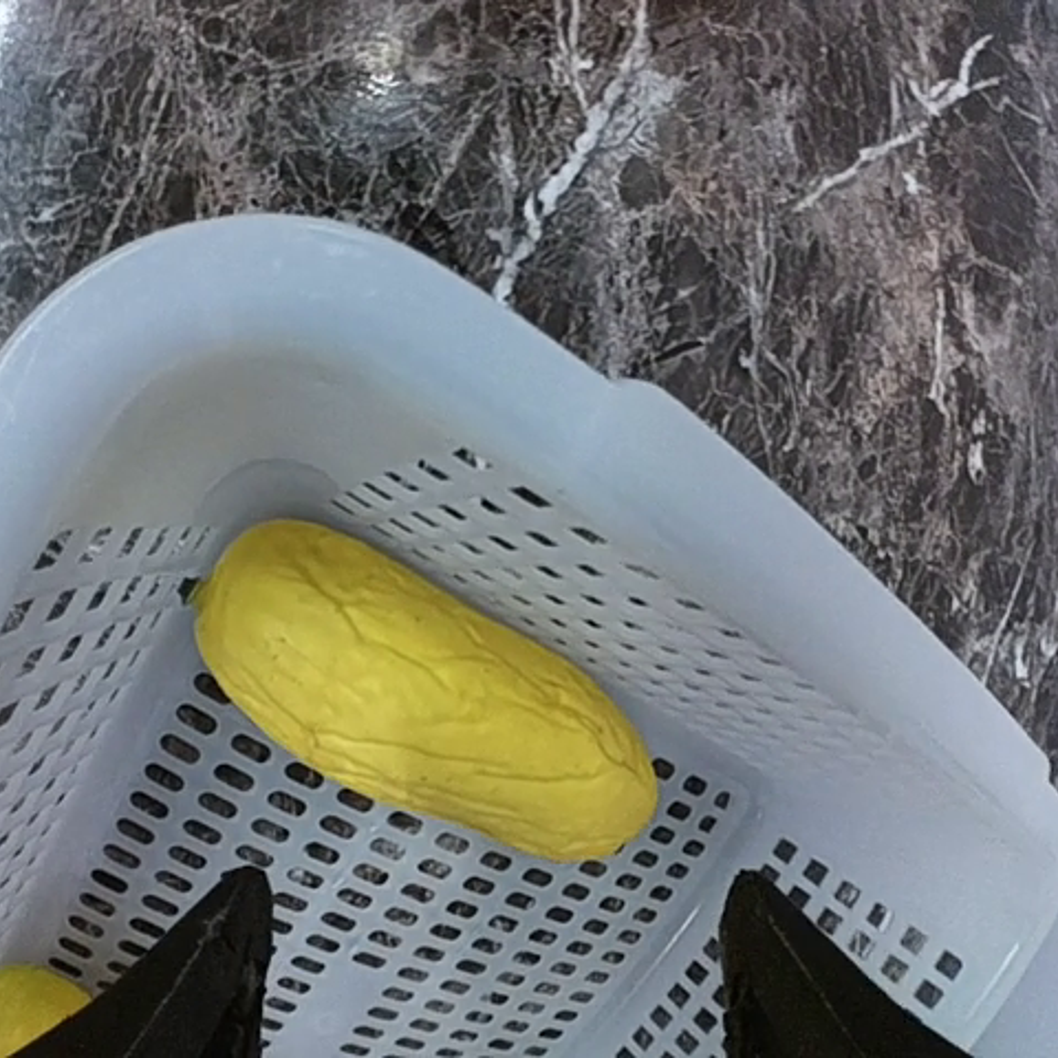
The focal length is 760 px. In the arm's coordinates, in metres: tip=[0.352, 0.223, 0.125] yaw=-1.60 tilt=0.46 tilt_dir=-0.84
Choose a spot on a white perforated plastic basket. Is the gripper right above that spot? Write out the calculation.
White perforated plastic basket: at (38, 776)
Where the gripper would land: (408, 761)
Gap right in the image: about -0.076 m
Gap up in the image: about -0.001 m
Image right, in the arm's axes = (cos(yaw), sin(yaw)) = (cos(-1.60), sin(-1.60)) = (-0.029, -1.000)
Image up, in the arm's axes = (-sin(yaw), cos(yaw)) = (1.000, -0.029)
Move = gap right * image right + gap up * image up = -0.076 * (-0.029, -1.000) + (-0.001) * (1.000, -0.029) = (0.001, 0.076) m
Target = tip + move = (0.352, 0.223) + (0.001, 0.076) = (0.353, 0.299) m
Length of the move = sqrt(0.001^2 + 0.076^2) = 0.076 m
Lined up (within 0.02 m)? 0.076 >= 0.02, so no
